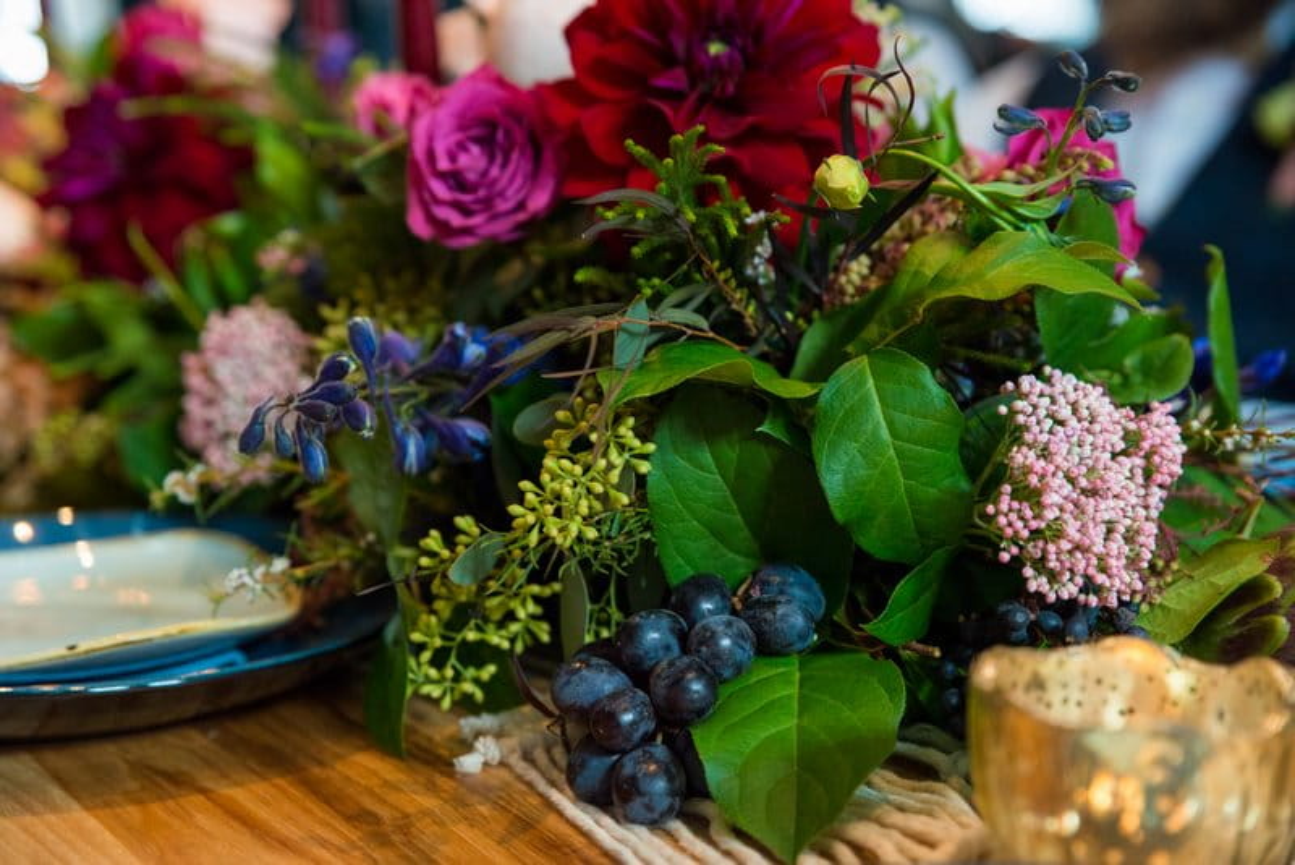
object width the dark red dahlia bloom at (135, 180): 96 millimetres
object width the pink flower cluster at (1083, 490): 61 millimetres
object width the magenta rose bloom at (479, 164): 57 millimetres
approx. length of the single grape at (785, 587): 22 millimetres
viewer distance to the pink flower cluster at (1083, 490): 494 millimetres
